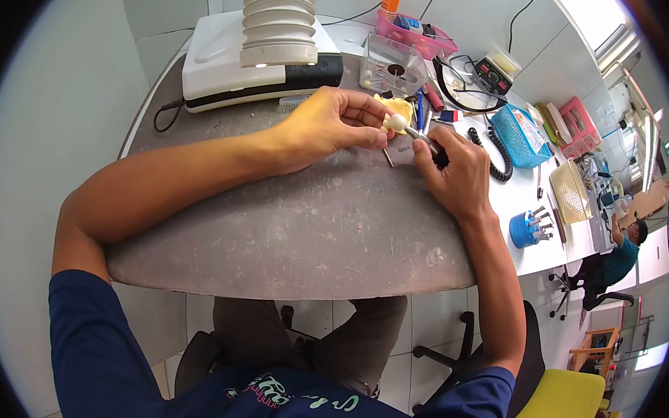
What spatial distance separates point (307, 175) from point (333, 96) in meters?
0.088

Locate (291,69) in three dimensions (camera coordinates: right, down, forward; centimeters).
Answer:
(-4.8, -16.1, 23.0)

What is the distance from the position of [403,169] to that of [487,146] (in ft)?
0.798

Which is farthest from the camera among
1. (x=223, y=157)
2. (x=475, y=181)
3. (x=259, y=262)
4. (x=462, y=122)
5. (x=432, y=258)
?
(x=462, y=122)

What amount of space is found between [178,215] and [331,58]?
9.75 inches

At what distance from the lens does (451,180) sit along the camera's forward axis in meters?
0.234

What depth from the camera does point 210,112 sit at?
0.801 ft

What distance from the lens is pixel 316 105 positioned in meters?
0.204

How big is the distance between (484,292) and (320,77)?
34.1 cm

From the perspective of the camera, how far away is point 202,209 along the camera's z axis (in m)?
0.208

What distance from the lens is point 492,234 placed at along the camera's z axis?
9.43 inches

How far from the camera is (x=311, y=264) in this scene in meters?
0.217

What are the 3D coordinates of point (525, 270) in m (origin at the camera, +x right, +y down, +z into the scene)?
(0.332, 0.100, 0.291)

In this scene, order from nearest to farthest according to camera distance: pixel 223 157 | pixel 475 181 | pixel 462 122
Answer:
1. pixel 223 157
2. pixel 475 181
3. pixel 462 122

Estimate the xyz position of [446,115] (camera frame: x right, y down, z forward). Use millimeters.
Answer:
(187, -160, 336)

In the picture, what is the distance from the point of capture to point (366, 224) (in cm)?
24.4

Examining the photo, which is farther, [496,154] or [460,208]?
[496,154]

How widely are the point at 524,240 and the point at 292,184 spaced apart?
0.366 metres

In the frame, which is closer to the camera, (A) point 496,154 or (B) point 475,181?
(B) point 475,181

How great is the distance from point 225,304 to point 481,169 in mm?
536

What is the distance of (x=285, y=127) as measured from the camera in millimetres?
192

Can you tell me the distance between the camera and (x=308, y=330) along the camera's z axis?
87.4 centimetres

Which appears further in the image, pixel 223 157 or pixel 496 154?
pixel 496 154
